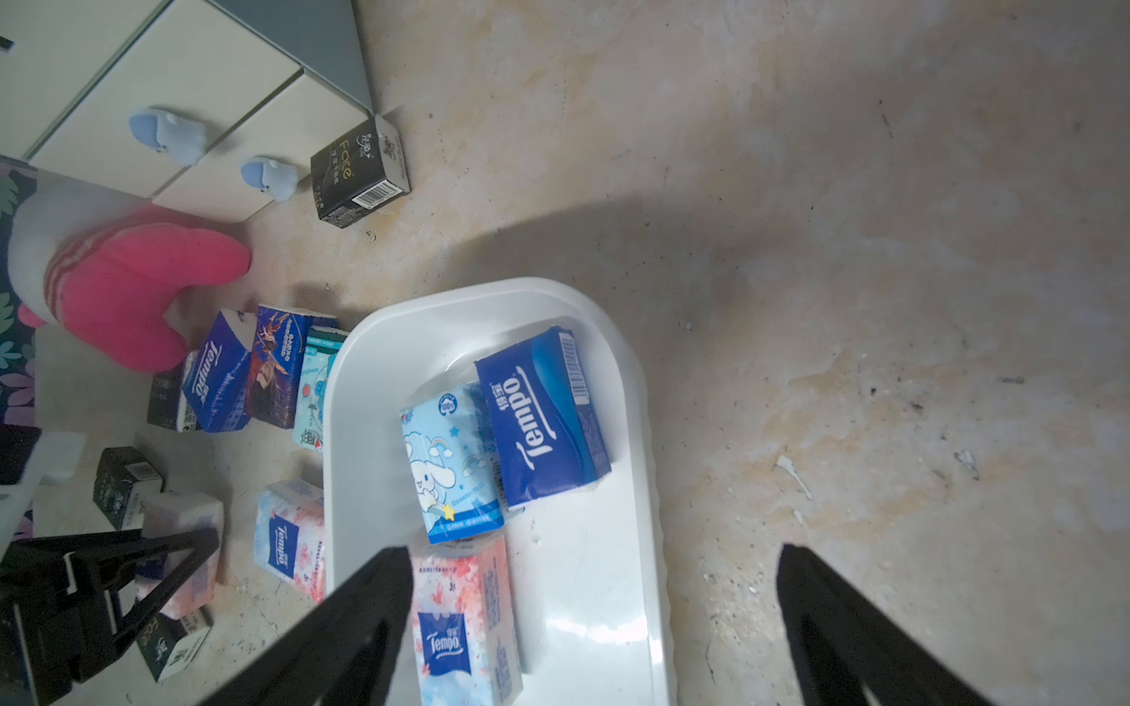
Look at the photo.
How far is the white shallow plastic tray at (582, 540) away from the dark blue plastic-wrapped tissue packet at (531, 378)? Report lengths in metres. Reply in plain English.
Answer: The estimated distance from the dark blue plastic-wrapped tissue packet at (531, 378) to the white shallow plastic tray at (582, 540) is 0.090 m.
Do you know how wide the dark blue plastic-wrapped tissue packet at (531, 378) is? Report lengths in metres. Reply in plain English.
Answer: The real-world width of the dark blue plastic-wrapped tissue packet at (531, 378) is close to 0.050 m.
